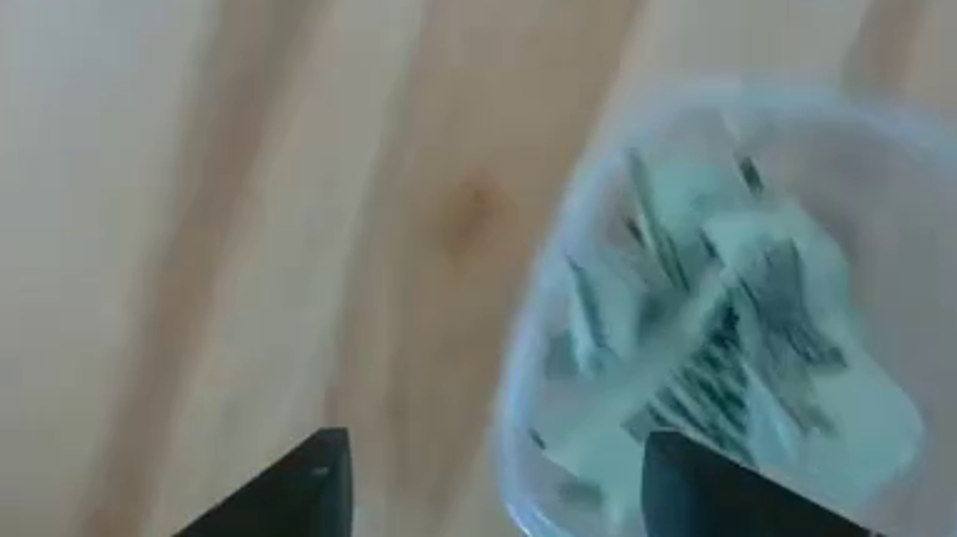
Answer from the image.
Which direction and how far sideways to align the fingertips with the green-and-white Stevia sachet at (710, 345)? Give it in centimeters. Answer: right: 4.9cm
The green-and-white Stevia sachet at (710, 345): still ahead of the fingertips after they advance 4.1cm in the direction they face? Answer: yes
